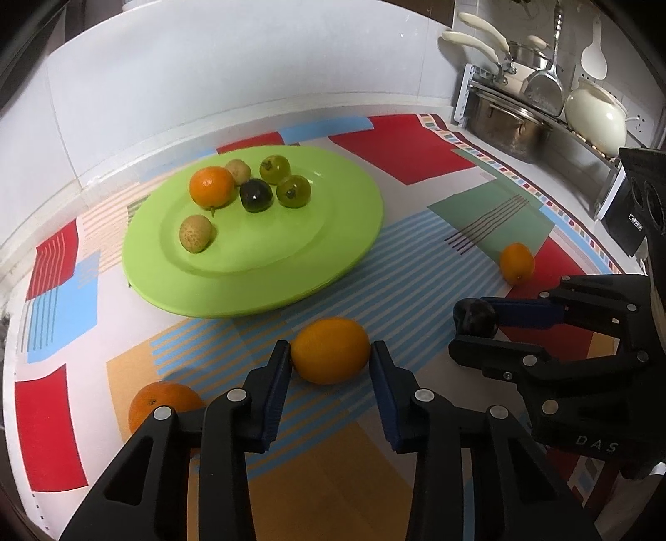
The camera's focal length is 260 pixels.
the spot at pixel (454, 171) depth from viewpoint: 11.2 in.
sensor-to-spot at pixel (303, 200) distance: 7.7 in.
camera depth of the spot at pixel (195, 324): 5.5 in.
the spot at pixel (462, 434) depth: 2.4 in.
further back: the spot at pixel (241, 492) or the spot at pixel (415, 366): The spot at pixel (415, 366).
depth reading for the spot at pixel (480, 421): 2.5 in.
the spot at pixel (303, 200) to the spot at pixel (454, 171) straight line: 8.7 in.
